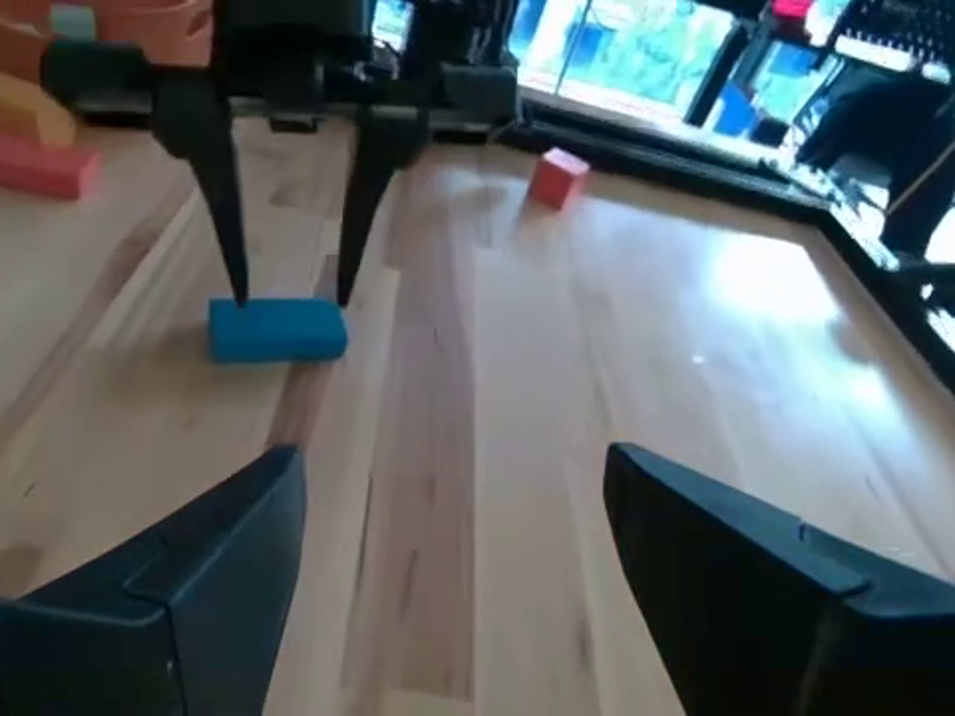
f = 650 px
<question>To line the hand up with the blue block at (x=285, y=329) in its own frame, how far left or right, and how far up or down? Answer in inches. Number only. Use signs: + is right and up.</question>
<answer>(-2.5, -1.4)</answer>
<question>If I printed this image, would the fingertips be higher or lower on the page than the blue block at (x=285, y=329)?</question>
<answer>lower</answer>
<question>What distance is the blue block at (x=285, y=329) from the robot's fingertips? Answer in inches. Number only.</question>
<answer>7.8</answer>
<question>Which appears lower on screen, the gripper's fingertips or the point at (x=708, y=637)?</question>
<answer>the point at (x=708, y=637)</answer>
